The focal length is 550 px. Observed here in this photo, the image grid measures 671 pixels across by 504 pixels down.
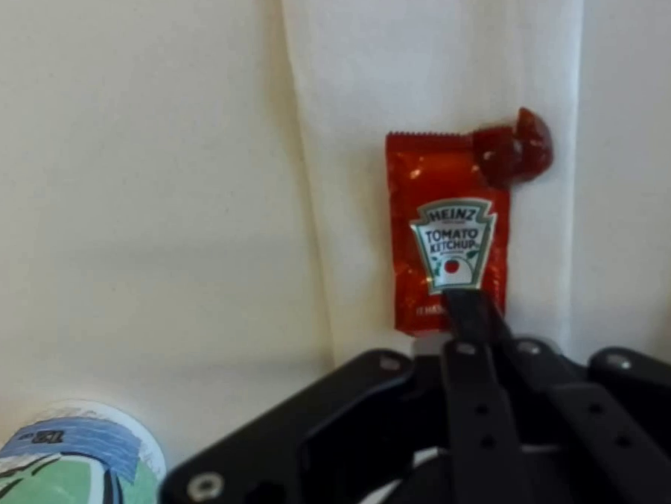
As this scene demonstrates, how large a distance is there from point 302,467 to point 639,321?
0.138m

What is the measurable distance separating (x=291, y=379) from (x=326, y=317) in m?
0.030

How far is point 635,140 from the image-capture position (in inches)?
6.16

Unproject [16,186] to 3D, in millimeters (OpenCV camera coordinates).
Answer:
(-105, -22, 188)

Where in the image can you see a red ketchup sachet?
(448,177)

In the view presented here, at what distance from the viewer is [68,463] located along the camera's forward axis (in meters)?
0.187

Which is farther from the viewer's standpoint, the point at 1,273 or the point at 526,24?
the point at 1,273

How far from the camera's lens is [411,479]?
0.089 m

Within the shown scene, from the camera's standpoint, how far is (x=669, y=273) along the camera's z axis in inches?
6.71

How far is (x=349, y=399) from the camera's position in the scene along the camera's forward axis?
10.7 cm

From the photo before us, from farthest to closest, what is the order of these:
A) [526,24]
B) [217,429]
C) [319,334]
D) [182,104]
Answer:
[217,429]
[319,334]
[182,104]
[526,24]

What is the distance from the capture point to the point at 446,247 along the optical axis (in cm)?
17.3

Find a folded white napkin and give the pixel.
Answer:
(352,208)

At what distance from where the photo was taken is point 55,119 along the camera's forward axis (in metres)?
0.177

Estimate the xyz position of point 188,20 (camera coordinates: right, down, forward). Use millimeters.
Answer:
(-42, -67, 161)

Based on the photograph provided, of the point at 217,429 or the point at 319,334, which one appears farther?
the point at 217,429

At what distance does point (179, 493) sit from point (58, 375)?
155mm

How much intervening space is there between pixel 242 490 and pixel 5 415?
0.185m

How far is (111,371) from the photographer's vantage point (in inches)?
8.37
